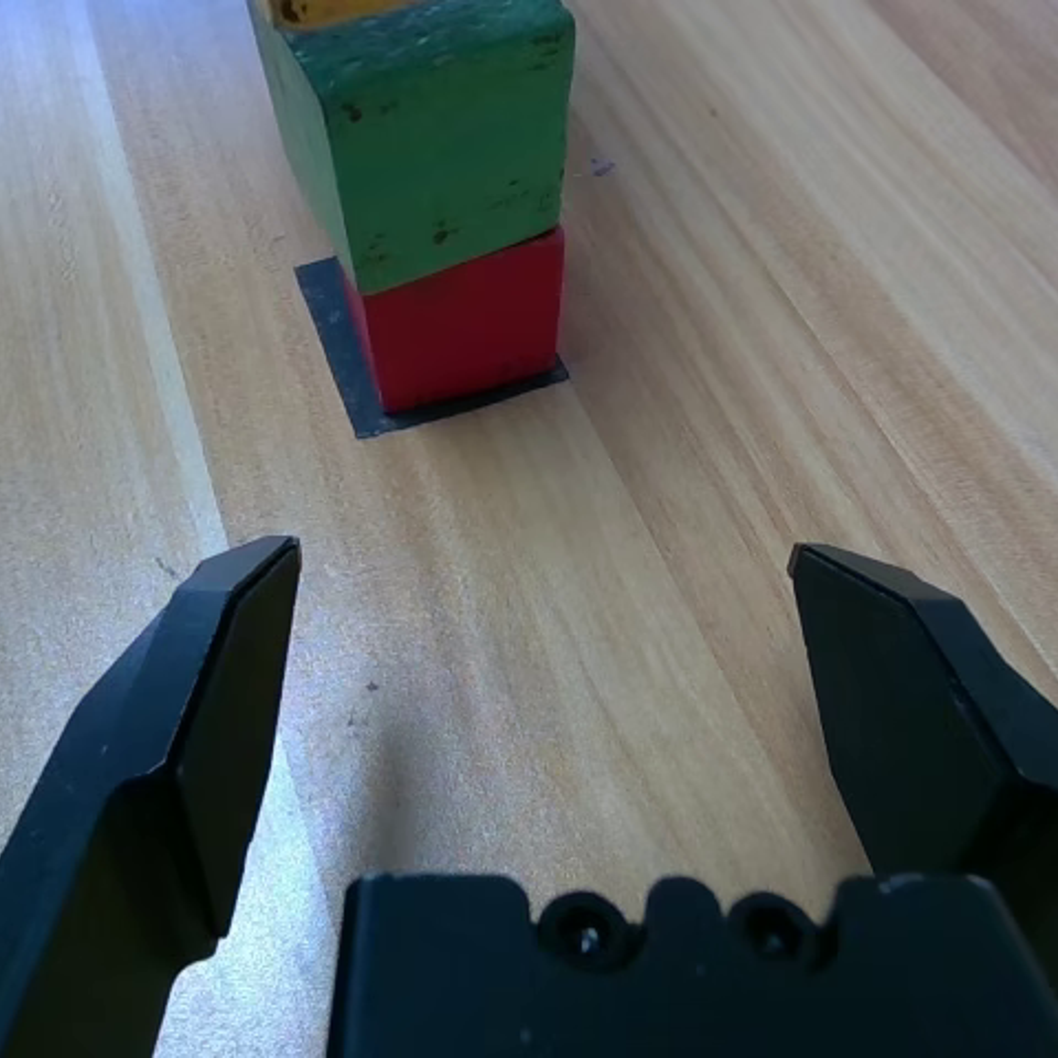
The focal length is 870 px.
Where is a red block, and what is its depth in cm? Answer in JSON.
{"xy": [472, 329], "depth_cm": 17.8}
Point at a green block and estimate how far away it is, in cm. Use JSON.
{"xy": [424, 111], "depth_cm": 13.2}
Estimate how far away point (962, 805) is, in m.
0.085
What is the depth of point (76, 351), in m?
0.204
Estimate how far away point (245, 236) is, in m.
0.221
